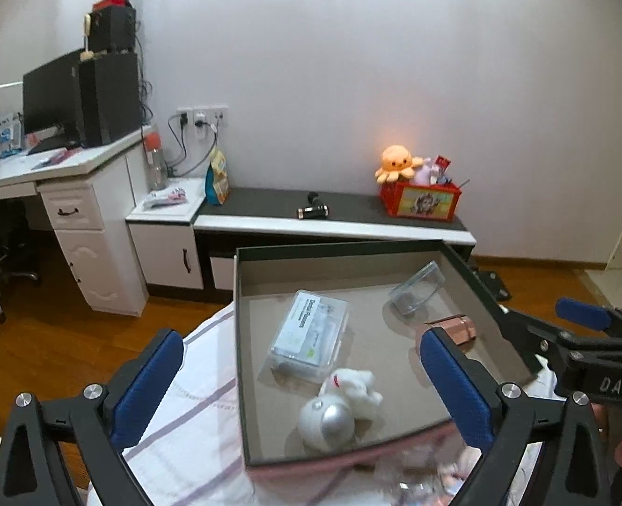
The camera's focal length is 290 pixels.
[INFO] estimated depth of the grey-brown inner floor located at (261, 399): 23.0 cm
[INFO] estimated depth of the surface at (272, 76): 103.6 cm
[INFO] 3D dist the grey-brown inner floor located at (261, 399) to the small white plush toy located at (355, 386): 8.8 cm
